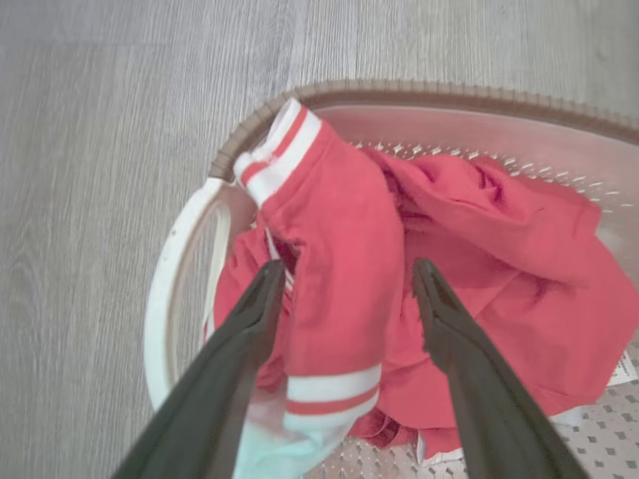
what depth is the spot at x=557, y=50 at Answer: The camera is 31.1 centimeters from the spot at x=557, y=50.
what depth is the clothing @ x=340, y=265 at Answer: The camera is 12.3 centimeters from the clothing @ x=340, y=265.
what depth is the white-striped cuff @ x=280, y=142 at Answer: The camera is 12.9 centimeters from the white-striped cuff @ x=280, y=142.
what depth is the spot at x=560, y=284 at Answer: The camera is 18.6 centimeters from the spot at x=560, y=284.
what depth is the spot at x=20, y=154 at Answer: The camera is 33.2 centimeters from the spot at x=20, y=154.
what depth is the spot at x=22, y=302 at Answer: The camera is 31.8 centimeters from the spot at x=22, y=302.
